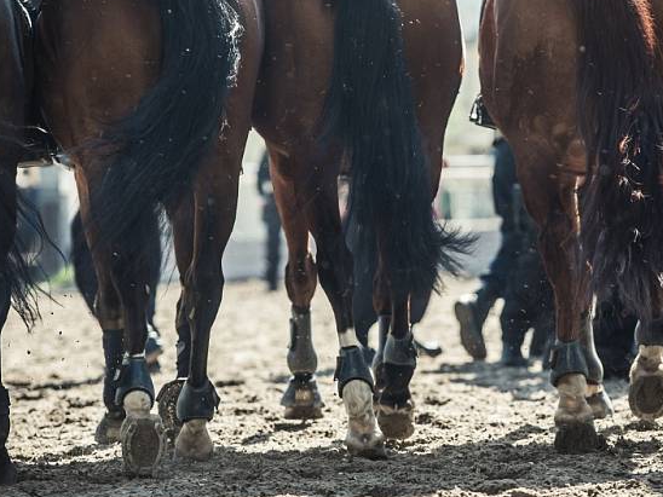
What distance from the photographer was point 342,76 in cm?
1053

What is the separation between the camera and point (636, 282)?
970 cm

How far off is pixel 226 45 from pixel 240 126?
48cm

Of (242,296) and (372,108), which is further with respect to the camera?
(242,296)

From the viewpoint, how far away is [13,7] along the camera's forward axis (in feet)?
32.4

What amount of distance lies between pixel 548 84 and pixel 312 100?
3.25 feet

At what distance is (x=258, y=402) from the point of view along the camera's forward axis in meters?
14.5

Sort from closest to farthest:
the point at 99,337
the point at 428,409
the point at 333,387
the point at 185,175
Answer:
the point at 185,175 → the point at 428,409 → the point at 333,387 → the point at 99,337

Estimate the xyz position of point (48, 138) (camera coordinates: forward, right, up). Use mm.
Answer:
(10863, -1154, 450)

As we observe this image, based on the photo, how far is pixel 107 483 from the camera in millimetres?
9629

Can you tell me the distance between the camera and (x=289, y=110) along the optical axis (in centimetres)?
1082

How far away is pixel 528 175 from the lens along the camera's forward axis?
1086 cm

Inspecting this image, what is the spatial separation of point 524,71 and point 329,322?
46.2 ft

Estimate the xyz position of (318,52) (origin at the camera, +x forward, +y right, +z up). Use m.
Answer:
(10.65, -0.05, 0.78)

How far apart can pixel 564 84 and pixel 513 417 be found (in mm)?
2879

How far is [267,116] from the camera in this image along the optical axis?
11074 millimetres

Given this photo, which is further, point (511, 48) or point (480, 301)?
point (480, 301)

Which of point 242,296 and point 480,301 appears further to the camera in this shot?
point 242,296

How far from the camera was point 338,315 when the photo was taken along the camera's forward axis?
11.0m

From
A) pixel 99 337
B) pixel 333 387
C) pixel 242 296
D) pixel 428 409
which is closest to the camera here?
pixel 428 409

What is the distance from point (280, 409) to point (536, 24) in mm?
3991

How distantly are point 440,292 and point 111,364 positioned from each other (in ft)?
5.37

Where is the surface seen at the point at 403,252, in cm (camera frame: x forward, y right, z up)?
(1051, 28, -1)
